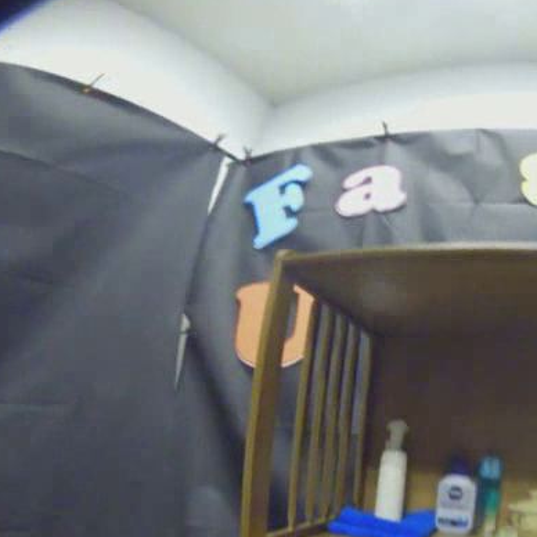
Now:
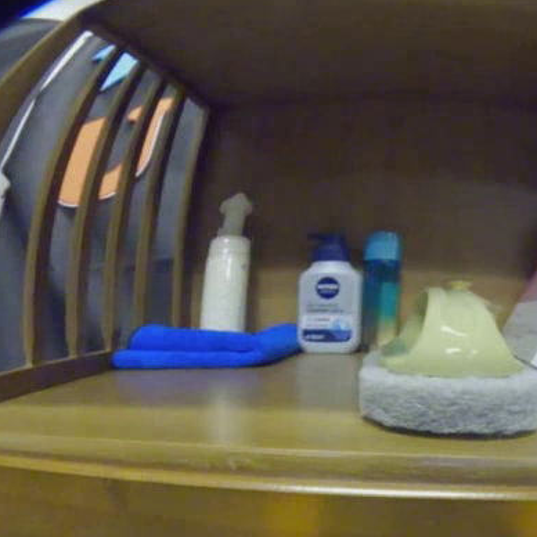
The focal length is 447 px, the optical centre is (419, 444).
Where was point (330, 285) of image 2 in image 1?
[456, 492]
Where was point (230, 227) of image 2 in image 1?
[394, 443]
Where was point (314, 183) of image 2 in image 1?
[448, 412]
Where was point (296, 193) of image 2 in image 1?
[437, 418]
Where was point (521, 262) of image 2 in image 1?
out of view
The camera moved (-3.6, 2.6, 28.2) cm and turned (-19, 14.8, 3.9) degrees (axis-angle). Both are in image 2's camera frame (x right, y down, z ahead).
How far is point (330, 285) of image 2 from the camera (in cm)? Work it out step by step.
Same point in image 1: (456, 492)
Lens distortion: too large to triangulate
Depth ≈ 39.5 cm
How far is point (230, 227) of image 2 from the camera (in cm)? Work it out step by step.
Same point in image 1: (394, 443)
Lens distortion: too large to triangulate
Depth ≈ 37.6 cm
